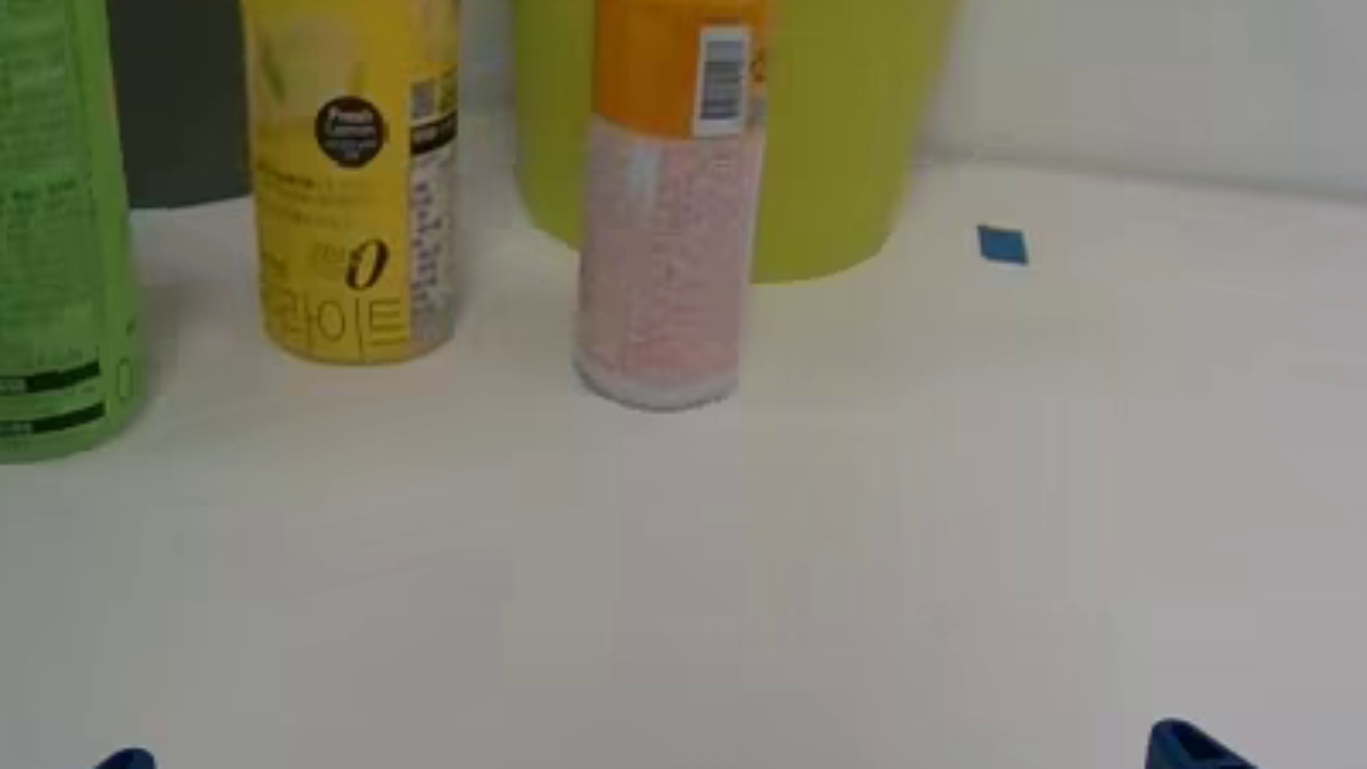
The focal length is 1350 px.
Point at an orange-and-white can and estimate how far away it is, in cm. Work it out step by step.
Location: (678, 97)
Edge pixels: (586, 167), (757, 181)
Size in pixels = √((757 − 586)² + (181 − 167)²) = 172 px
True size ≈ 5.0 cm
Distance from the camera = focal length × true size / size in pixels = 1350 × 5.0 / 172 = 39.2 cm
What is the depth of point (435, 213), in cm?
41.7
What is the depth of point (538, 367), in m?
0.439
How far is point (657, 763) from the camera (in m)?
0.291
